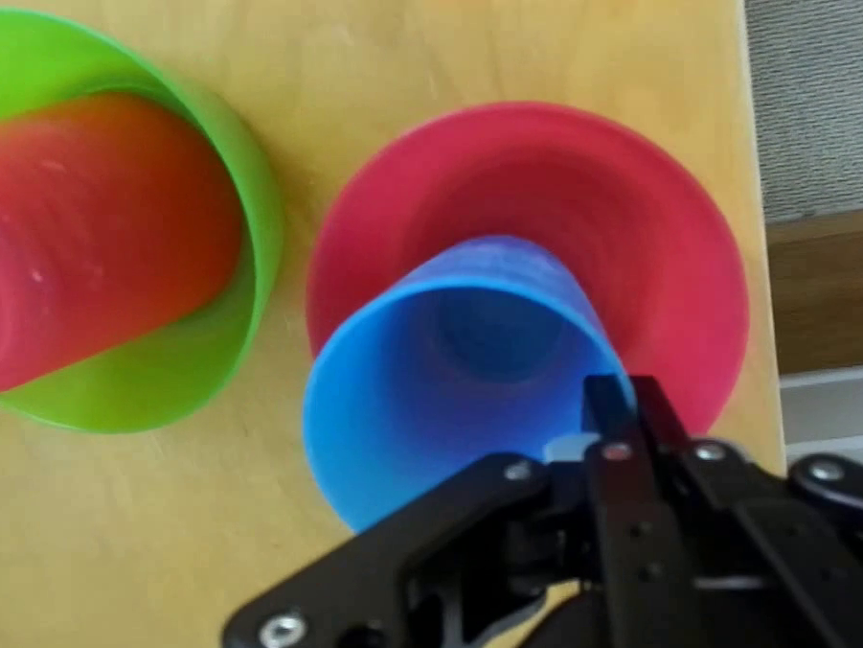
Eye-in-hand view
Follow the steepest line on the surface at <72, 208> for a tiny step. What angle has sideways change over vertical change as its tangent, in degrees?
10°.
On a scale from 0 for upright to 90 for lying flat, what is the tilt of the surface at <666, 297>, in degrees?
31°.
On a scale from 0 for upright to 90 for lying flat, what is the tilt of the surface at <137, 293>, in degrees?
7°.
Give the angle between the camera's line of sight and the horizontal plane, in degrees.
67°.
